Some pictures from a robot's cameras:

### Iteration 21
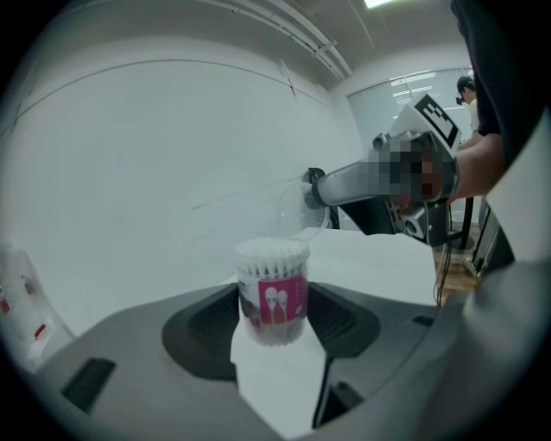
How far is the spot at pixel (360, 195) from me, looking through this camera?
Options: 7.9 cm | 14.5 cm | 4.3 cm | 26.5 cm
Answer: 7.9 cm
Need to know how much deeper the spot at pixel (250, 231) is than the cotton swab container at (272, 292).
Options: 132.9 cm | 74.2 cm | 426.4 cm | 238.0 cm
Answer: 74.2 cm
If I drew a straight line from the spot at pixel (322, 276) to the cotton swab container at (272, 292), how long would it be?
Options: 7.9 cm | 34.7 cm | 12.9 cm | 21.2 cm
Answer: 34.7 cm
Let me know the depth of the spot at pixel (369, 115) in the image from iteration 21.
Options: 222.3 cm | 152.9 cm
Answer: 152.9 cm

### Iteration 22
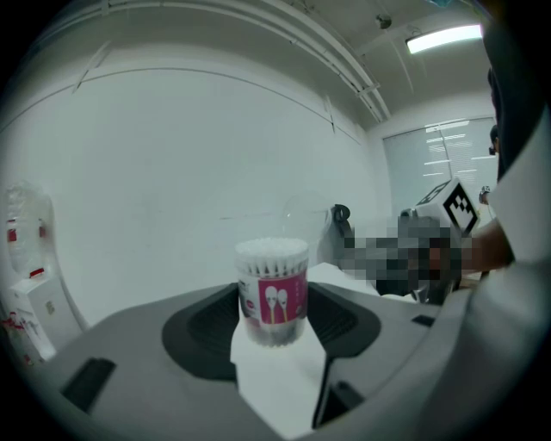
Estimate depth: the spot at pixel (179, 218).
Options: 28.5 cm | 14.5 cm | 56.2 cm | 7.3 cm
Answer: 56.2 cm
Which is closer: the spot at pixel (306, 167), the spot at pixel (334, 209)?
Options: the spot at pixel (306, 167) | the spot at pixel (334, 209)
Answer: the spot at pixel (306, 167)
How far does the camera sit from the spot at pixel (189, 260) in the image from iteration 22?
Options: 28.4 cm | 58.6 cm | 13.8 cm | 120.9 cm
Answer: 58.6 cm
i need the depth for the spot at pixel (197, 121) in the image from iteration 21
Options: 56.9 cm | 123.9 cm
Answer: 56.9 cm
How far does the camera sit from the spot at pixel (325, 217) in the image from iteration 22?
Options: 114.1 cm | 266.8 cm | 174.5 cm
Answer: 114.1 cm
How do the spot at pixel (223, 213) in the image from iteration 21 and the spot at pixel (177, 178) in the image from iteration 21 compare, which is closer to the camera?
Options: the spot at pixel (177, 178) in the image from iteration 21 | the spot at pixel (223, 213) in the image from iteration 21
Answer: the spot at pixel (177, 178) in the image from iteration 21
